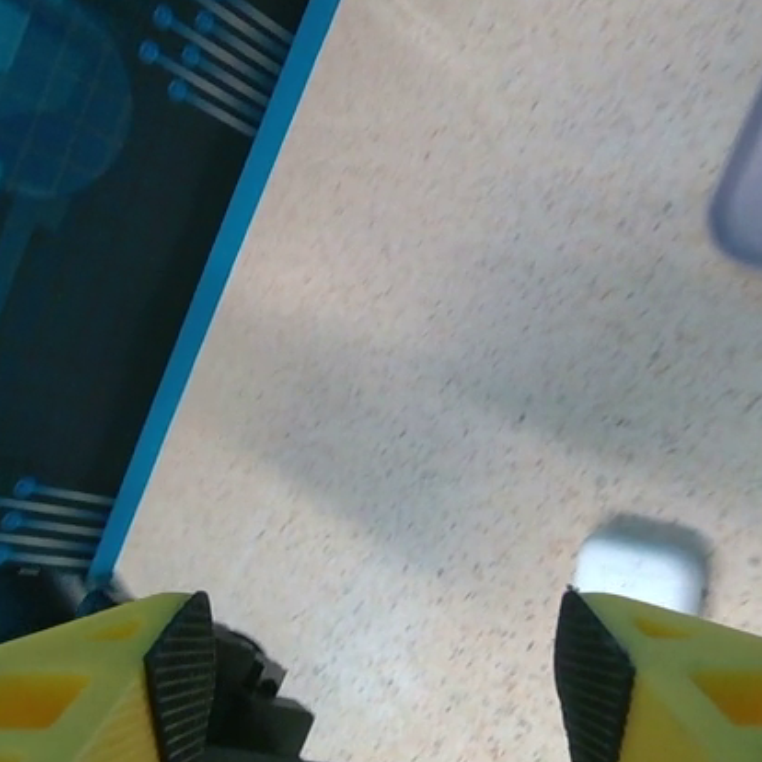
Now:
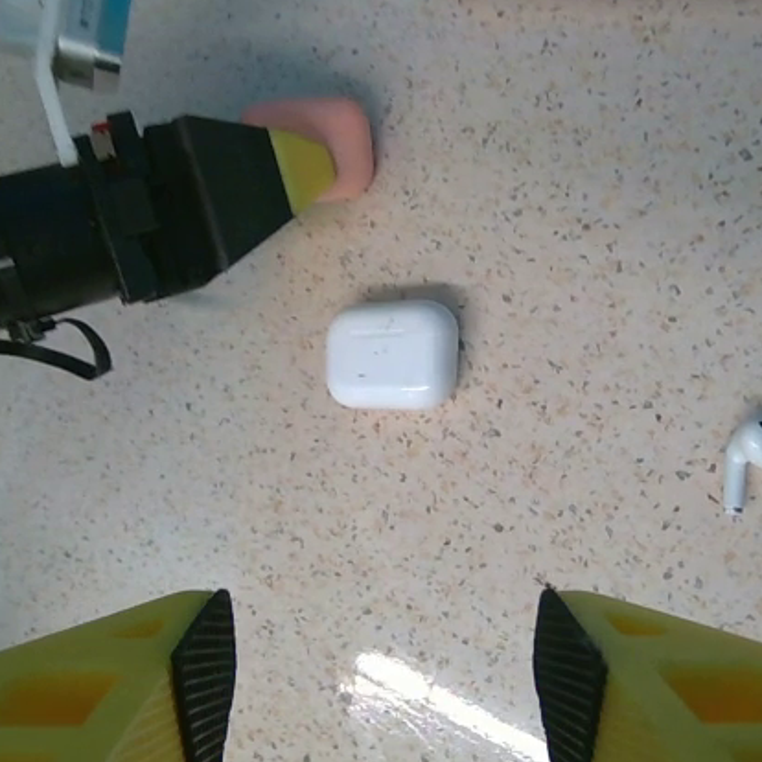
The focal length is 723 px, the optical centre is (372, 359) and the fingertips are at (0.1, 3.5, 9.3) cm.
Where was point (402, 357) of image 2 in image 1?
[648, 596]
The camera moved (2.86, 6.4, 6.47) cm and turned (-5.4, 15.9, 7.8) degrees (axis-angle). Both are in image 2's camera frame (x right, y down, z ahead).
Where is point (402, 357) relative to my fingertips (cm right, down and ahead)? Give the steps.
Same point in image 1: (648, 596)
Lens distortion: small
With the camera's turn undone = (648, 596) rotated by (5.4, -15.9, -7.8) degrees = (454, 487)
Disparity in y = 487 - 357 = 130 px
Pixels from centre = 487 - 359 = 128 px
Depth = (focal length * move down - pixels from centre * move ahead) / disparity = (723 * 6.4 - 128 * 6.47) / 130 = (4627.2 - 828.16) / 130 = 3799.04 / 130 = 29.2 cm
Right of the camera = (x - centre x) * depth / focal length = (402 - 372) * 29.2 / 723 = 1.2 cm
Down from the camera = (y - centre y) * depth / focal length = (357 - 359) * 29.2 / 723 = -0.1 cm
From the fingertips = (right, down, depth) - fingertips = (1.2, -0.1, 29.2) - (0.1, 3.5, 9.3) = (1.1, -3.6, 19.9) cm
Is that point where the fingertips would close? no
